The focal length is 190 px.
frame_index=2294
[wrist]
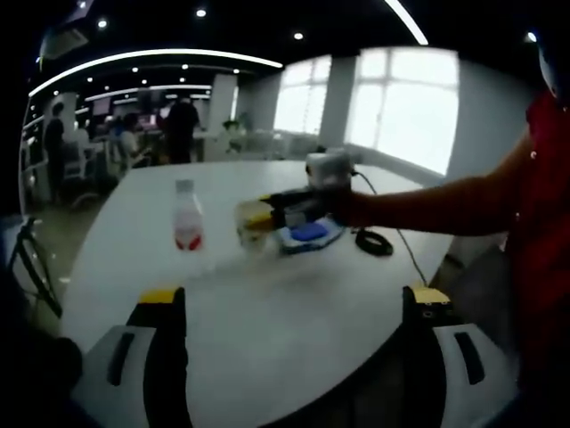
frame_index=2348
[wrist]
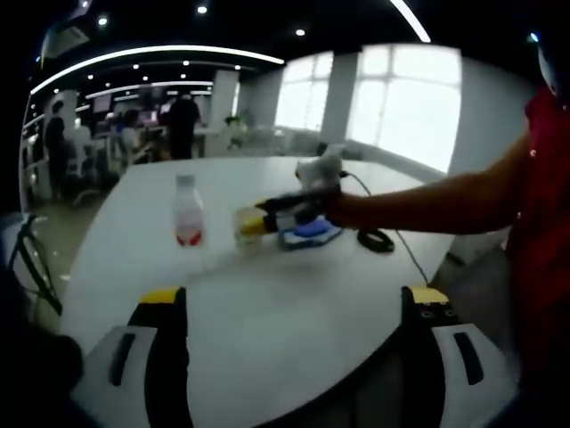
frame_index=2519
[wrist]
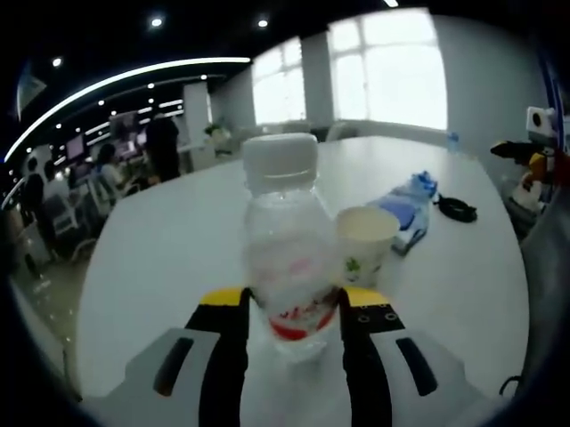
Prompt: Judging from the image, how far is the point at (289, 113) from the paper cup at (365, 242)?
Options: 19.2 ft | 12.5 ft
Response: 12.5 ft

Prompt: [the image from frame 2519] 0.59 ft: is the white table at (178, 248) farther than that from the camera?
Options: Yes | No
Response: Yes

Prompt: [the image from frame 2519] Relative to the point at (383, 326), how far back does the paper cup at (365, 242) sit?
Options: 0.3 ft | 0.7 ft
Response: 0.3 ft

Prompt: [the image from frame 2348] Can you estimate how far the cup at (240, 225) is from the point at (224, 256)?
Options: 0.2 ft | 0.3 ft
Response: 0.3 ft

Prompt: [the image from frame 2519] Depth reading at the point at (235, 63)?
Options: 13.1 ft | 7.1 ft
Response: 13.1 ft

